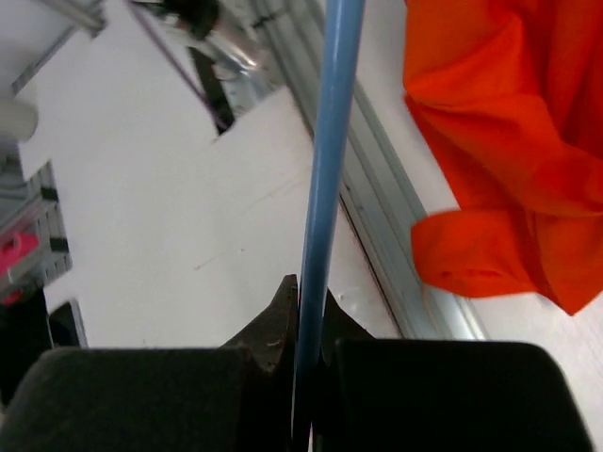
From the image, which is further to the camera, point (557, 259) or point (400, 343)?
point (557, 259)

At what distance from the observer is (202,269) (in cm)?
52.7

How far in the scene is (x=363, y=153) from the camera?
0.443 m

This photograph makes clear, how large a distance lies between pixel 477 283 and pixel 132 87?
62.6 cm

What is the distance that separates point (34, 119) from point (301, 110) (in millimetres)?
628

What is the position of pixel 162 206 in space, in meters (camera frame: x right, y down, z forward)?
(-0.224, -0.034, 0.576)

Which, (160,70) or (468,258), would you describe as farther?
(160,70)

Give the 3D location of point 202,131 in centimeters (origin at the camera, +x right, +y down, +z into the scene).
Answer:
(-15.7, -14.7, 55.7)

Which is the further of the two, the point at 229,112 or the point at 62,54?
the point at 62,54

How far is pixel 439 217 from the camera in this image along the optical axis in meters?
0.380

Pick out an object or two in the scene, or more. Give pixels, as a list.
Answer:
- pale blue hanger (326, 142)

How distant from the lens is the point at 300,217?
0.464 meters

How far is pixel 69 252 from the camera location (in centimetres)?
66.9

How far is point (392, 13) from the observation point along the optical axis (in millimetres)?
441

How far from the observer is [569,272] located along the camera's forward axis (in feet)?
0.987

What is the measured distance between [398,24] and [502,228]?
269mm

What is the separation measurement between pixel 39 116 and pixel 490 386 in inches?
37.90

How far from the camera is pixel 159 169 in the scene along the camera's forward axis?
1.932 feet
